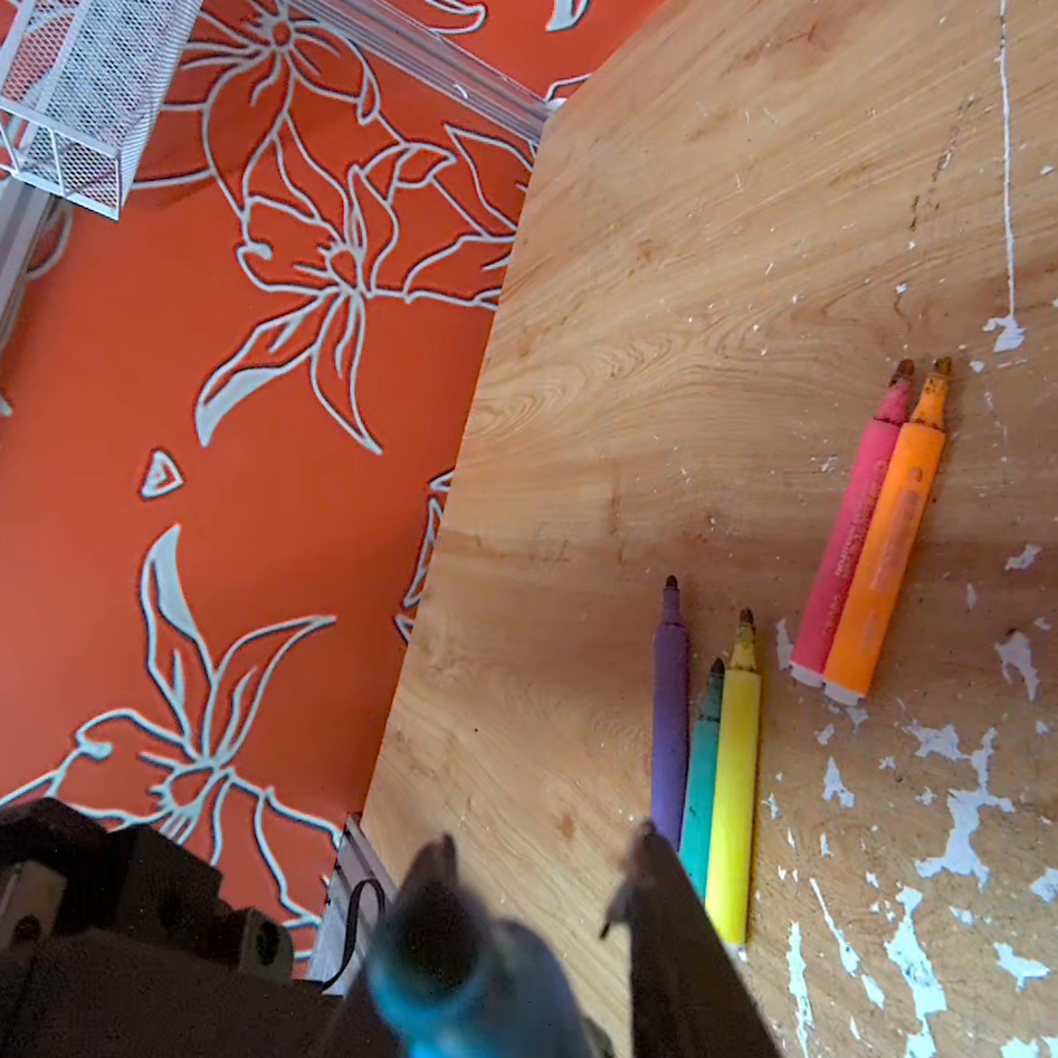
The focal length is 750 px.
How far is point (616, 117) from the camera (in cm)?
66.4
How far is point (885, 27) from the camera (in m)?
0.376
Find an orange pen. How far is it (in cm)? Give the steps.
Position in the image: (899, 511)
Edges: (842, 689), (947, 359)
Apparent span = √((947 − 842)² + (689 − 359)²) = 346 px
Actual span ≈ 12.0 cm
Depth = focal length × actual span ÷ apparent span = 750 × 12.0 ÷ 346 = 26.0 cm
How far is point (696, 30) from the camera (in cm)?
57.4
